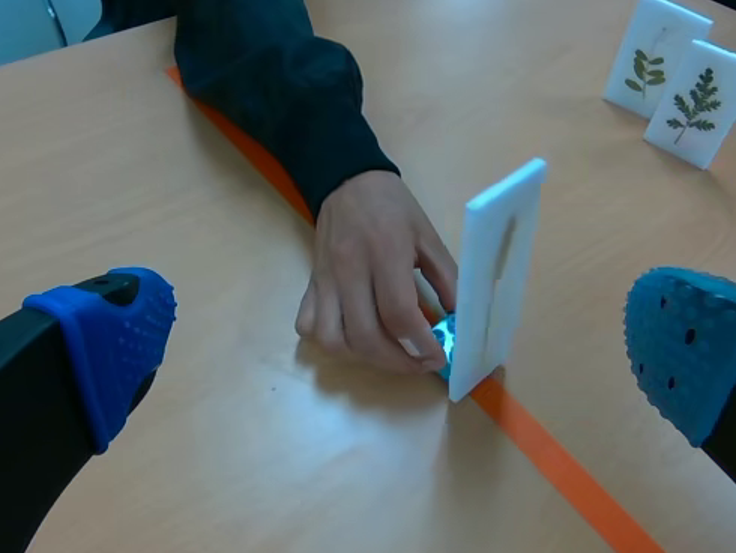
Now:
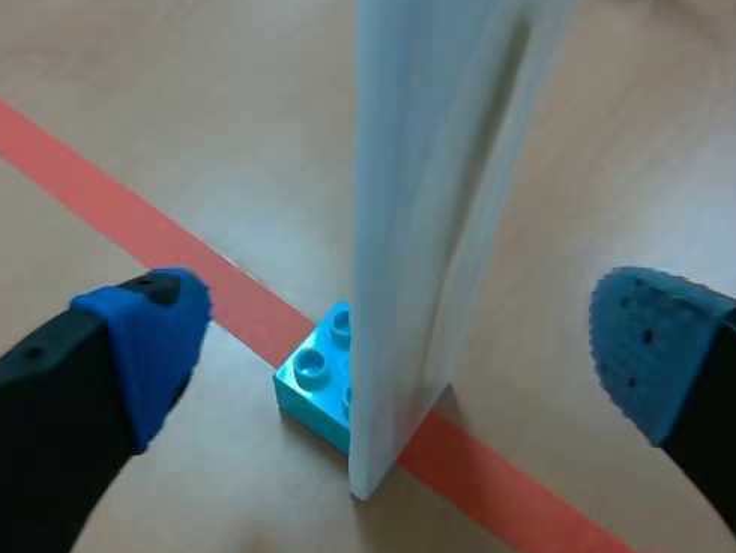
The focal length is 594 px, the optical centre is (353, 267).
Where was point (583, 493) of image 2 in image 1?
[558, 430]
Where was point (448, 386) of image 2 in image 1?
[499, 366]
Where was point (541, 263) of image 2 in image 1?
[570, 321]
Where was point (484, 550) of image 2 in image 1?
[503, 439]
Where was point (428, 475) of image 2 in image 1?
[484, 403]
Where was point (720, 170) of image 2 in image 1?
hidden
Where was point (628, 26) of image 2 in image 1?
[673, 193]
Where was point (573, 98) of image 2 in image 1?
[619, 233]
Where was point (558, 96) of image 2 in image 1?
[610, 231]
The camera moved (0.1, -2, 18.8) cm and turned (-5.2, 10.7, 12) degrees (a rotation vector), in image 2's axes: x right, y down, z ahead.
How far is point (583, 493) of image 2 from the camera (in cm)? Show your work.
In image 1: (558, 430)
Lens distortion: small
With the camera's turn undone = (558, 430) rotated by (5.2, -10.7, -12) degrees = (460, 335)
Parallax in y = 335 - 493 = -158 px
Pixels from centre = 335 - 267 = 68 px
Depth = (focal length × move down - pixels from centre × move ahead) / parallax = (594 × (-2) - 68 × 18.8) / (-158) = (-1188 - 1278.4) / (-158) = -2466.4 / (-158) = 15.6 cm
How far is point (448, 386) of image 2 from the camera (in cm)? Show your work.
In image 1: (499, 366)
Lens distortion: small
With the camera's turn undone = (499, 366) rotated by (5.2, -10.7, -12) degrees = (396, 290)
Parallax in y = 290 - 386 = -96 px
Pixels from centre = 290 - 267 = 23 px
Depth = (focal length × move down - pixels from centre × move ahead) / parallax = (594 × (-2) - 23 × 18.8) / (-96) = (-1188 - 432.4) / (-96) = -1620.4 / (-96) = 16.9 cm
